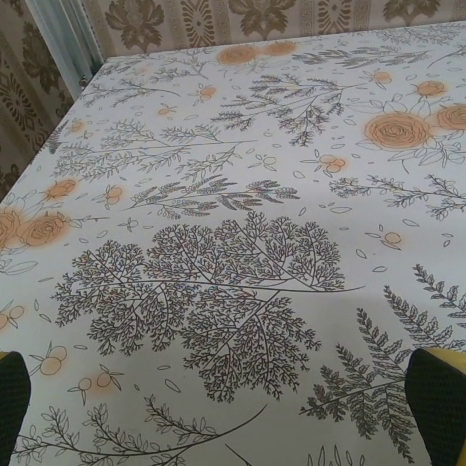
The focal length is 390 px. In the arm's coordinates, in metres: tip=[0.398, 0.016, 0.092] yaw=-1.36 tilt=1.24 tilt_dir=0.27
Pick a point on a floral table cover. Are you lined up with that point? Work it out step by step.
Floral table cover: at (217, 268)
Going straight down, the gripper lands at: (250, 456)
Offset right in the picture ≈ -0.011 m
Offset up in the picture ≈ 0.089 m
Picture right, in the arm's axes = (cos(yaw), sin(yaw)) = (cos(-1.36), sin(-1.36)) = (0.209, -0.978)
Picture up, in the arm's axes = (-sin(yaw), cos(yaw)) = (0.978, 0.209)
Move = offset right * picture right + offset up * picture up = -0.011 * (0.209, -0.978) + 0.089 * (0.978, 0.209) = (0.085, 0.029) m
Target = tip + move = (0.398, 0.016) + (0.085, 0.029) = (0.483, 0.045) m
Distance to move = sqrt(0.085^2 + 0.029^2) = 0.090 m
Lined up (within 0.02 m)? 0.090 >= 0.02, so no
